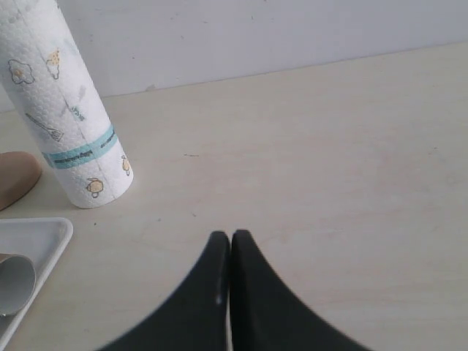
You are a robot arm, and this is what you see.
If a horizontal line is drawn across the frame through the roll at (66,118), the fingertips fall below it.
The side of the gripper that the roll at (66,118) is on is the left.
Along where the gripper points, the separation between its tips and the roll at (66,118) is 26.3 cm.
